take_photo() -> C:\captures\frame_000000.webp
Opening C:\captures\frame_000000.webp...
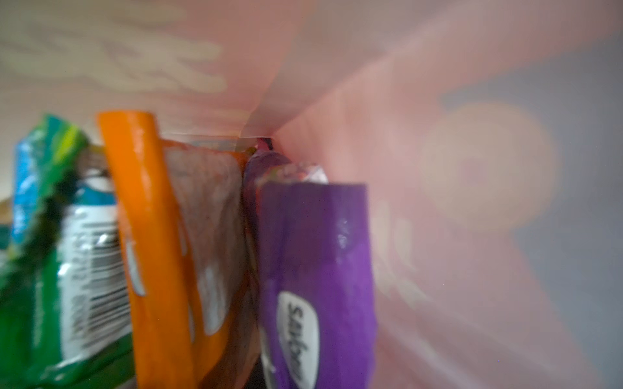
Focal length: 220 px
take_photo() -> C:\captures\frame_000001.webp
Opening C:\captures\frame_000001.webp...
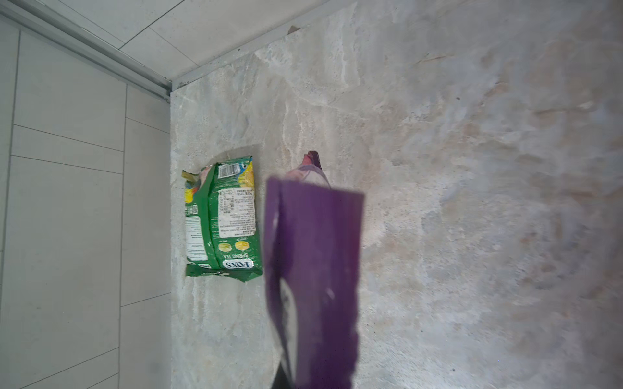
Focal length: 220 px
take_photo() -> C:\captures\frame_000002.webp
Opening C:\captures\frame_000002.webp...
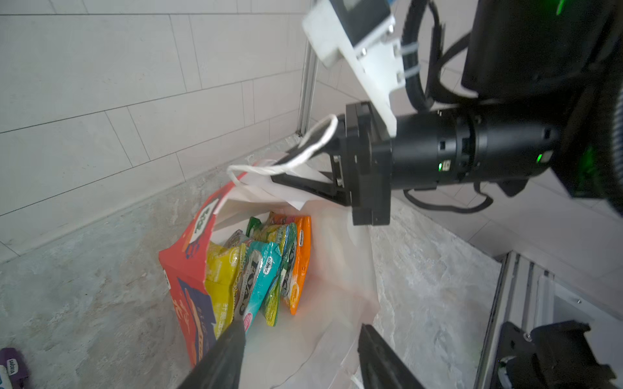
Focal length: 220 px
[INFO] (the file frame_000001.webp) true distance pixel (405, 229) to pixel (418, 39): 188 mm
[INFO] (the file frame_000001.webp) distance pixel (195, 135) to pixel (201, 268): 208 mm
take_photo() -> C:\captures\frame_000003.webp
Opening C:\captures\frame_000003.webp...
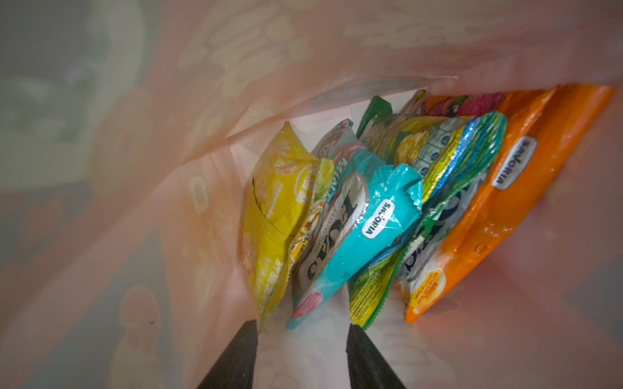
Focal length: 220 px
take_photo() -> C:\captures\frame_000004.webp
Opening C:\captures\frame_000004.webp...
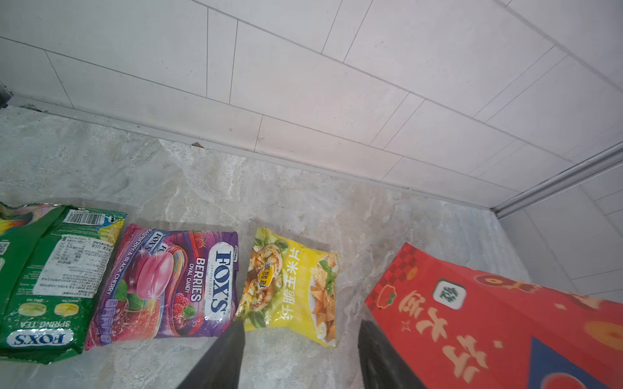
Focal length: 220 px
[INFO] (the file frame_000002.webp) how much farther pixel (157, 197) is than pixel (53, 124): 164 mm
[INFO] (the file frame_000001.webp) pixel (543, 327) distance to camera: 177 mm
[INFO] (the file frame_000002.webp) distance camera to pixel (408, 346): 384 mm
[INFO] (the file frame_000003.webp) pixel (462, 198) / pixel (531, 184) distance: 33 mm
